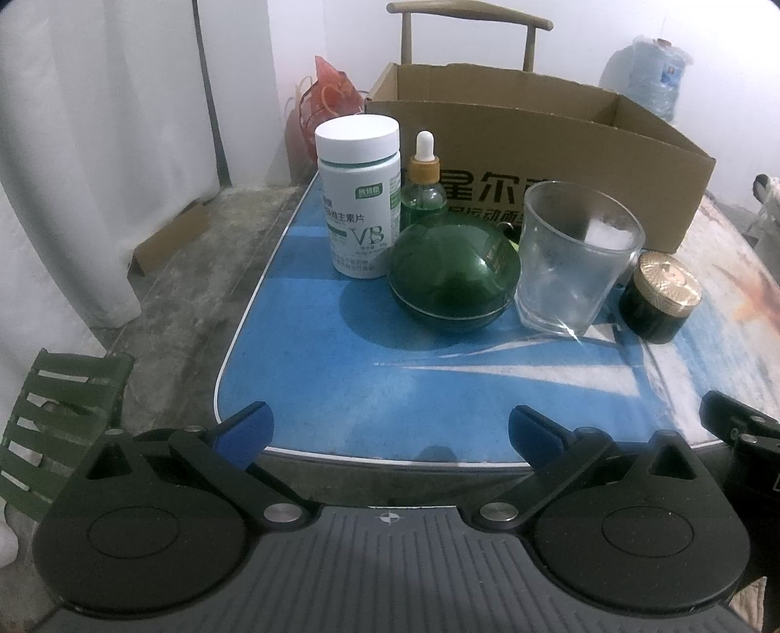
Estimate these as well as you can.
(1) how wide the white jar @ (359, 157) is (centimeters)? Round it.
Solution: 5 cm
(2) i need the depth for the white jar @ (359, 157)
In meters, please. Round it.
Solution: 0.20 m
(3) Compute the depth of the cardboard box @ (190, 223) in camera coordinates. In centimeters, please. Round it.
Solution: 107 cm
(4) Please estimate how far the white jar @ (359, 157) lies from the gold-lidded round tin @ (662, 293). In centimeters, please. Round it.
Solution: 21 cm
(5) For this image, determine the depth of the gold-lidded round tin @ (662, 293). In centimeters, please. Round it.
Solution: 19 cm
